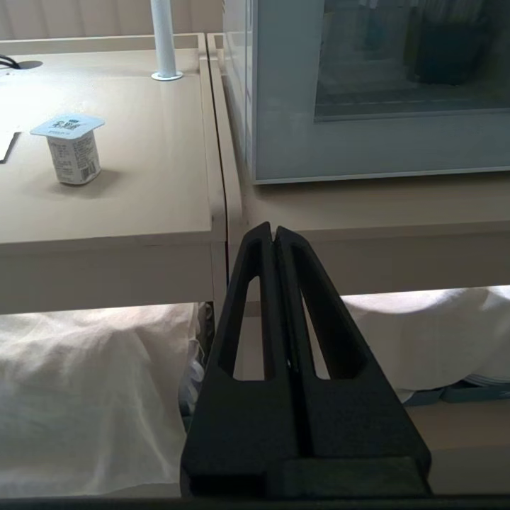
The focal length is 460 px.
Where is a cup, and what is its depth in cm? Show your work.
Position in the image: (71, 149)
Edge pixels: (60, 114), (96, 176)
Size in the image = √((96 − 60)² + (176 − 114)²) = 72 px
Actual size ≈ 7.7 cm
Distance from the camera = focal length × actual size / size in the image = 460 × 7.7 / 72 = 49.2 cm
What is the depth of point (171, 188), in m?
0.52
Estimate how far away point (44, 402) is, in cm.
75.4
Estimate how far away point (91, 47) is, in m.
0.96
